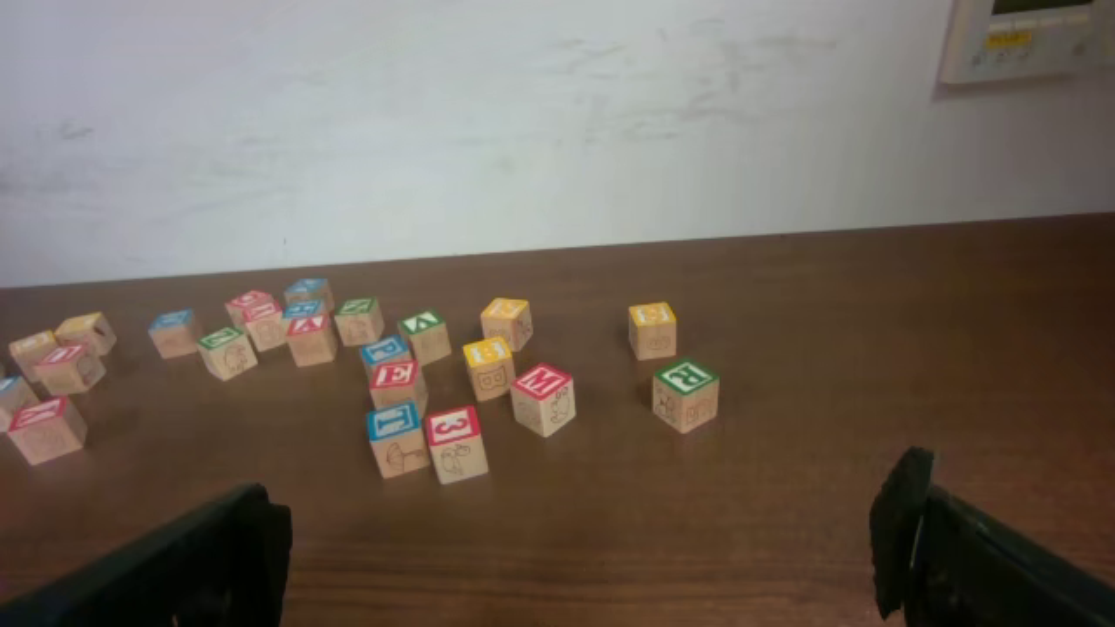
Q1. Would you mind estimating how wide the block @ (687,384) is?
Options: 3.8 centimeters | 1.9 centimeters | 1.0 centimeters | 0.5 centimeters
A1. 3.8 centimeters

